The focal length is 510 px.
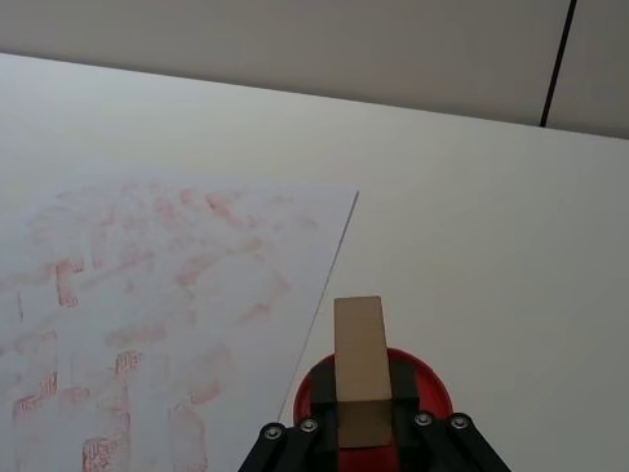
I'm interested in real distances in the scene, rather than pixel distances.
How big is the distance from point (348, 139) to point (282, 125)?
2.35 inches

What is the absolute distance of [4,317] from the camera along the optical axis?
0.868ft

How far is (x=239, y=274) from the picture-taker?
286mm

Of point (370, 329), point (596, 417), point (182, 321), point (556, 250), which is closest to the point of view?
point (370, 329)

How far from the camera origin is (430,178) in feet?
1.176

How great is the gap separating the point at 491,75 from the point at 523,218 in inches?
6.11

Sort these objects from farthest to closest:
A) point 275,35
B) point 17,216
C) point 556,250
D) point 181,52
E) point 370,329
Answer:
point 181,52 → point 275,35 → point 17,216 → point 556,250 → point 370,329

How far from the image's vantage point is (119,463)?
200 mm

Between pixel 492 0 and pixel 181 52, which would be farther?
pixel 181 52

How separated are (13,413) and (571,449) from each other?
232 mm

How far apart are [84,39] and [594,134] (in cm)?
49.8

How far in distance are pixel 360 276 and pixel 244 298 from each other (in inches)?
2.52

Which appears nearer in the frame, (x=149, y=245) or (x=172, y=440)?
(x=172, y=440)

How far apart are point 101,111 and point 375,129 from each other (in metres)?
0.240

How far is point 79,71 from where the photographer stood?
0.538 m

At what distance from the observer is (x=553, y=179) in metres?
0.351

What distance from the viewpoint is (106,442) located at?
0.207 metres

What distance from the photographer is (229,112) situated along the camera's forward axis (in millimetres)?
451

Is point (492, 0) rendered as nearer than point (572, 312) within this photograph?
No

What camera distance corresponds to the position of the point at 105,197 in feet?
1.150

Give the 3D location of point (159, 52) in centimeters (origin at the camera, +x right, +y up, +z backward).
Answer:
(-15.2, 18.1, -51.4)

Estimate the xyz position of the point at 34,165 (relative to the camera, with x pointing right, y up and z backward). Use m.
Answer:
(-0.205, 0.052, -0.387)

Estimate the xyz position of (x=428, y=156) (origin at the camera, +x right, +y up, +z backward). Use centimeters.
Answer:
(8.7, 6.0, -38.3)
